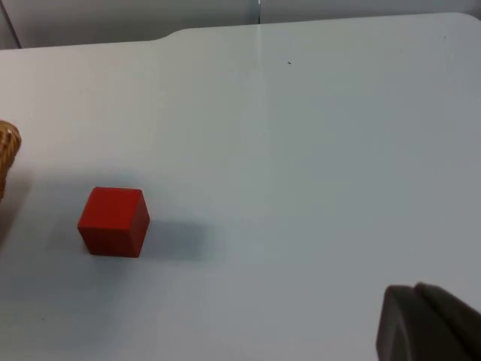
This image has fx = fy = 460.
If the wrist rolled 180 degrees so the camera is upside down, would the red cube at x=114, y=221 show up to the left or right of the wicker?
Left
Suppose the red cube at x=114, y=221 and the wicker trade spots. Would the red cube at x=114, y=221 then be the one farther left in the image?
Yes
